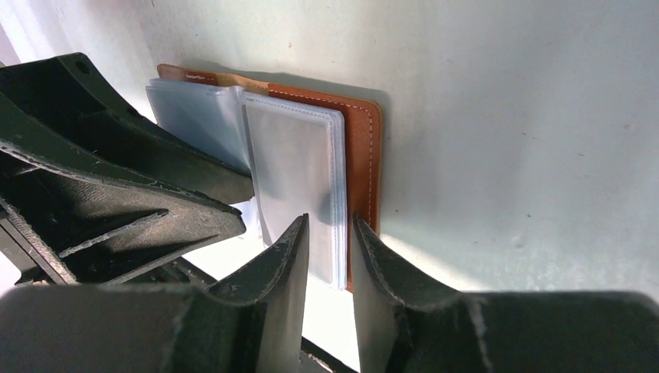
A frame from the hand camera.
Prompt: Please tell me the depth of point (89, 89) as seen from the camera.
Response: Maybe 6.8 in.

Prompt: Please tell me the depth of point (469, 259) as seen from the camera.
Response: Maybe 5.0 in.

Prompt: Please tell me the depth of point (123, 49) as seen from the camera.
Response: Maybe 9.8 in.

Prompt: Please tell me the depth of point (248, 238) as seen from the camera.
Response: Maybe 9.4 in.

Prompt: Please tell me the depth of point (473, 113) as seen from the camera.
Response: Maybe 4.0 in.

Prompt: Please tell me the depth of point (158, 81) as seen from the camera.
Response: Maybe 7.7 in.

